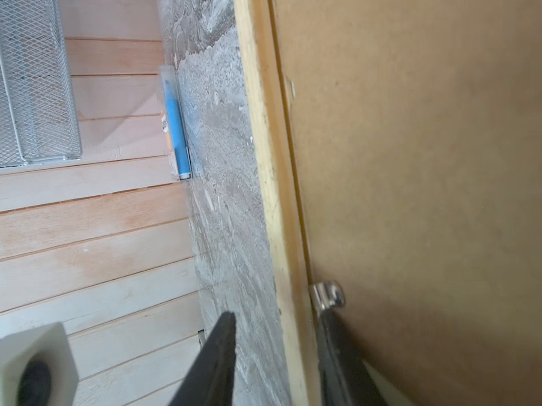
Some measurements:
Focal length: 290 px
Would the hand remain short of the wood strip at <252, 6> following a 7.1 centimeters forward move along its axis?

no

